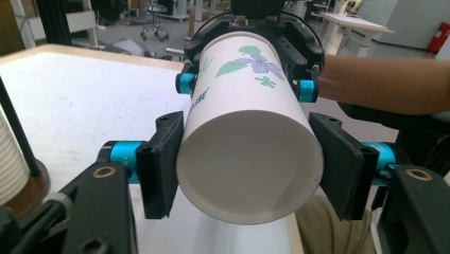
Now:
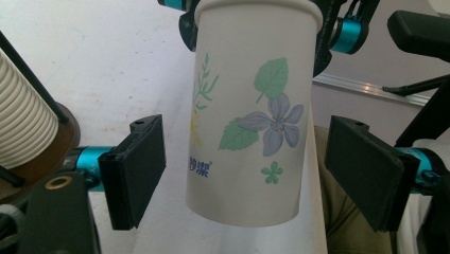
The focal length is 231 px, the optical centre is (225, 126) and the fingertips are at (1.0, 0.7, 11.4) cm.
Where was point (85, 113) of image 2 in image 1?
[59, 169]
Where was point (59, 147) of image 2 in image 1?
[24, 199]
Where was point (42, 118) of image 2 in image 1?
[14, 167]
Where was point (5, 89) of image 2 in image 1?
out of view
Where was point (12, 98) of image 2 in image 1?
out of view
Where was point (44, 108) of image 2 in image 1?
[18, 158]
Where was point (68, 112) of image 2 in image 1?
[42, 166]
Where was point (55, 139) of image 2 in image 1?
[22, 191]
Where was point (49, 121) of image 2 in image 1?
[20, 172]
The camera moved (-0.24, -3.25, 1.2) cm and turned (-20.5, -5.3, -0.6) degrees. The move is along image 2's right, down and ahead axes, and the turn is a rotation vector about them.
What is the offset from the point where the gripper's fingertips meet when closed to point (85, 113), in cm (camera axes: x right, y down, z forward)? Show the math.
Same point in image 1: (59, 169)
Lens distortion: small
Without the rotation = (59, 169) rotated by (20.5, 5.3, 0.6) degrees = (90, 84)
Parallax in y = 84 − 113 = -29 px
Pixels from centre = 84 − 126 = -42 px
Depth = (focal length × move down − pixels from centre × move ahead) ÷ parallax = (231 × (-3.25) − (-42) × 1.2) ÷ (-29) = (-750.75 − (-50.4)) ÷ (-29) = -700.35 ÷ (-29) = 24.2 cm
Right of the camera = (x − centre x) × depth ÷ focal length = (85 − 225) × 24.2 ÷ 231 = -14.7 cm
Down from the camera = (y − centre y) × depth ÷ focal length = (113 − 126) × 24.2 ÷ 231 = -1.4 cm
Offset = (right, down, depth) − fingertips = (-14.7, -1.4, 24.2) − (1.0, 0.7, 11.4) = (-15.7, -2.1, 12.8) cm
Between the fingers? no
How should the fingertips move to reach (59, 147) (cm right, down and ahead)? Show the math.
Same point in image 1: (24, 199)
Lens distortion: small
Without the rotation = (24, 199) rotated by (20.5, 5.3, 0.6) degrees = (66, 110)
Parallax in y = 110 − 147 = -37 px
Pixels from centre = 110 − 126 = -16 px
Depth = (focal length × move down − pixels from centre × move ahead) ÷ parallax = (231 × (-3.25) − (-16) × 1.2) ÷ (-37) = (-750.75 − (-19.2)) ÷ (-37) = -731.55 ÷ (-37) = 19.8 cm
Right of the camera = (x − centre x) × depth ÷ focal length = (59 − 225) × 19.8 ÷ 231 = -14.2 cm
Down from the camera = (y − centre y) × depth ÷ focal length = (147 − 126) × 19.8 ÷ 231 = 1.8 cm
Offset = (right, down, depth) − fingertips = (-14.2, 1.8, 19.8) − (1.0, 0.7, 11.4) = (-15.2, 1.1, 8.4) cm
Between the fingers? no
